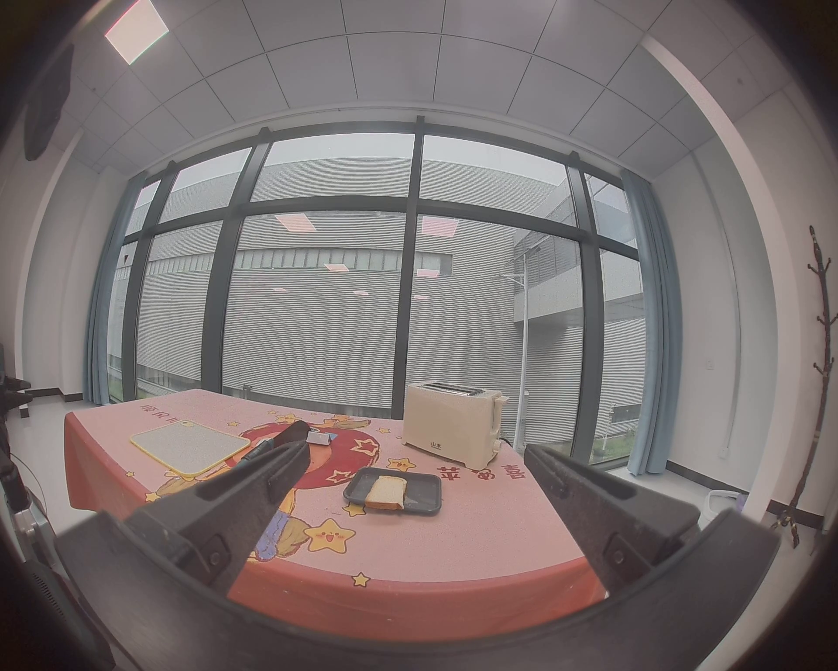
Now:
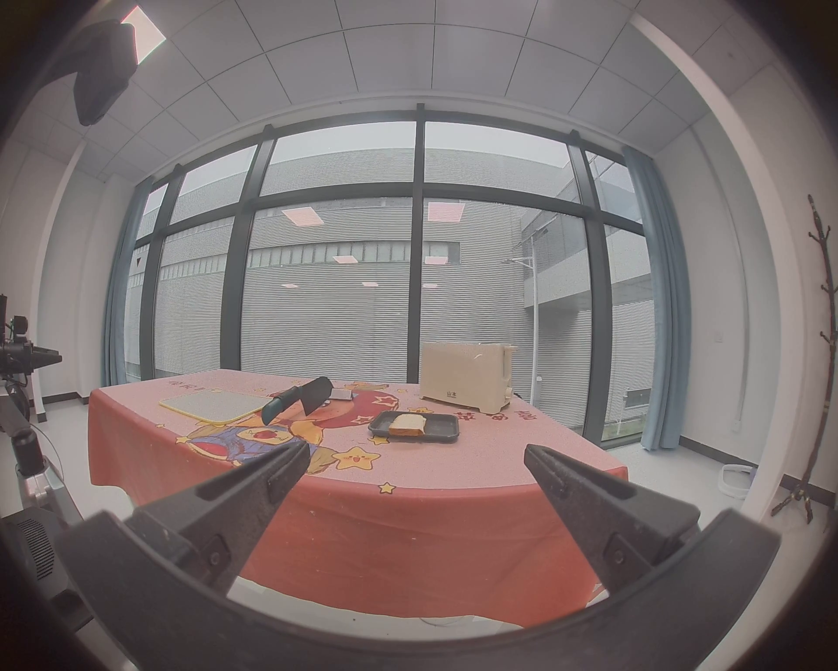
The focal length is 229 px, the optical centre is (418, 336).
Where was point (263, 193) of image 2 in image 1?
[254, 198]
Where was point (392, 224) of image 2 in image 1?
[385, 234]
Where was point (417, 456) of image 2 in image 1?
[394, 534]
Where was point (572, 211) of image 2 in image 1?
[567, 234]
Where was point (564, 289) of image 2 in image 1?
[555, 306]
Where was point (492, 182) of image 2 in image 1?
[489, 197]
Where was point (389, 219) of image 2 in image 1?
[383, 229]
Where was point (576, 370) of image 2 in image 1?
[565, 392]
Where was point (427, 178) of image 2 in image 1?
[422, 194]
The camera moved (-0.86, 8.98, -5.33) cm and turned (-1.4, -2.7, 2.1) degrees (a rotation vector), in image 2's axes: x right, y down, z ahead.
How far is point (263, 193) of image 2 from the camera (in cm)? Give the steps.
In image 1: (254, 198)
Lens distortion: too large to triangulate
Estimated depth: about 159.9 cm
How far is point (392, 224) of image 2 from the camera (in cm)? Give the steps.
In image 1: (385, 234)
Lens distortion: small
With the camera's turn undone = (385, 234) rotated by (1.4, 2.7, -2.1) degrees = (392, 229)
Shift in y = 229 - 224 = 5 px, too small to triangulate
Estimated depth: about 159.7 cm
